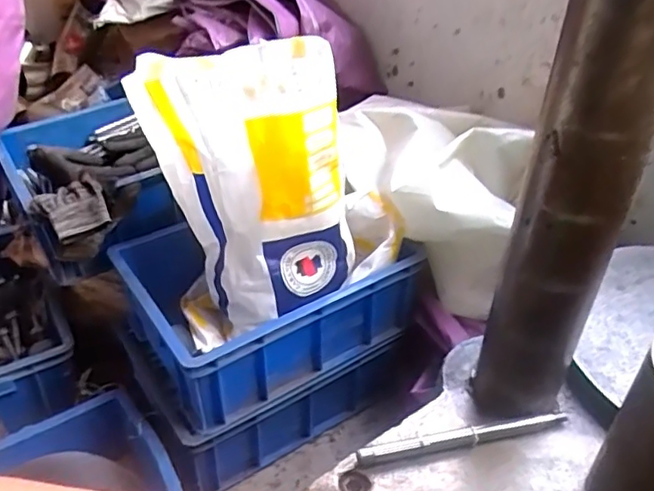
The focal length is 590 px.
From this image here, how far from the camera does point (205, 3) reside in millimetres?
1130

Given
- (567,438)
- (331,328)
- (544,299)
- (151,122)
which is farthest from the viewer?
(331,328)

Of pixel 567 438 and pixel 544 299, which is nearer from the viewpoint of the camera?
pixel 544 299

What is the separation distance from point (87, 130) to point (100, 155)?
6.9cm

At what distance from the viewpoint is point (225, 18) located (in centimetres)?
108.4

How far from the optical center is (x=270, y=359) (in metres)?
0.786

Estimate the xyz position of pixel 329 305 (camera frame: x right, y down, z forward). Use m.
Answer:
(0.004, 0.082, 0.798)

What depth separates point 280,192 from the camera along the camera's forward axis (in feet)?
2.432

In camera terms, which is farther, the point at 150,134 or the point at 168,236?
the point at 168,236

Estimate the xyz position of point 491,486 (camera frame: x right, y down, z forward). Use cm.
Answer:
(11.5, 16.8, 41.0)

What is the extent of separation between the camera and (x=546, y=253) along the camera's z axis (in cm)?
37.1

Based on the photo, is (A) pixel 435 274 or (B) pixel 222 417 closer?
(B) pixel 222 417

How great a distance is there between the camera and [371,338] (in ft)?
2.968

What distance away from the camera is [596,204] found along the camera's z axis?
1.104 feet

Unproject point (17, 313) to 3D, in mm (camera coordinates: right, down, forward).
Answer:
(-532, 117, 1009)

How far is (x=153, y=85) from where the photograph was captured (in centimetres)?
65.0

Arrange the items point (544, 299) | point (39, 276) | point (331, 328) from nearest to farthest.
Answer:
1. point (544, 299)
2. point (331, 328)
3. point (39, 276)

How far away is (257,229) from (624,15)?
55.3 centimetres

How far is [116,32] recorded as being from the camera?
4.256ft

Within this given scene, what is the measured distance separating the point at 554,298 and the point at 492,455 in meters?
0.128

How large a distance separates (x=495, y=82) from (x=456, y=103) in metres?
0.086

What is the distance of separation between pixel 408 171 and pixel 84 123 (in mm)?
582

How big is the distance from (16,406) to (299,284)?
0.470 m
